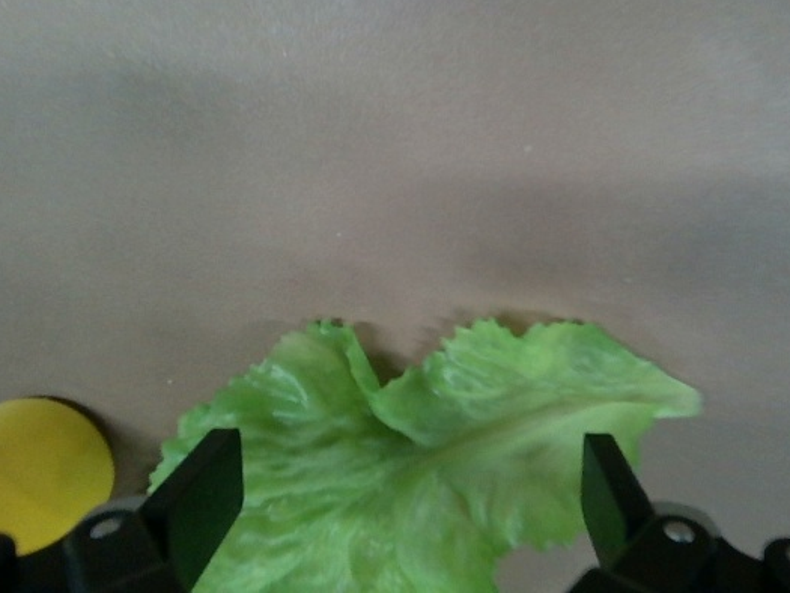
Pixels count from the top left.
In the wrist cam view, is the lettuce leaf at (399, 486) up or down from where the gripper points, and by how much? down 14 mm
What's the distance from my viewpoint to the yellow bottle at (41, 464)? 161 mm
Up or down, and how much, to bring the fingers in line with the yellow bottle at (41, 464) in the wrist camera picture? down 4 mm
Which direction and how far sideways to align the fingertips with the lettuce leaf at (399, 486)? left 5 mm
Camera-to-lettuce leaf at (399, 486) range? 169 mm
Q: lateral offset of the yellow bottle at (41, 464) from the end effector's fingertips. left 105 mm
